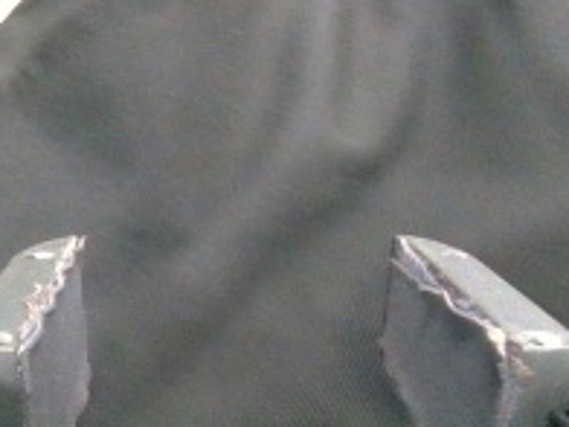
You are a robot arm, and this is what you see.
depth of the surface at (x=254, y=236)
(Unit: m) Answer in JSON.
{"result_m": 0.129}
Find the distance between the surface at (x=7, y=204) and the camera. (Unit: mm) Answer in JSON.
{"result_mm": 138}
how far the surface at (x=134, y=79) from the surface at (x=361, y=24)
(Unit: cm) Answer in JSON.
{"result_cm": 6.5}
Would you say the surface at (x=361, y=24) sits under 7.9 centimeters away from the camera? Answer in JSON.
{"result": false}
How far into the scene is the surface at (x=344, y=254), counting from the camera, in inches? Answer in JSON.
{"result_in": 5.1}
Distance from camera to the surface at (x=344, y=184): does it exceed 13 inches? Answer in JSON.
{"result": false}
